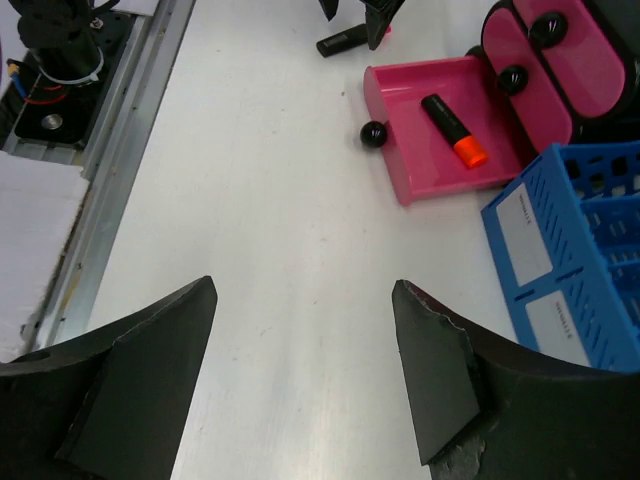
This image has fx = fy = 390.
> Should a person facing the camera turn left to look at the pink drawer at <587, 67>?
yes
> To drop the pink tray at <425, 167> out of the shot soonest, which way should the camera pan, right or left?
left
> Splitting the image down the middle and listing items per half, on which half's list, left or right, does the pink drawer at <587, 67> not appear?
left
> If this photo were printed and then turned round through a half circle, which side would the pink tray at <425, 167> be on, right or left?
left
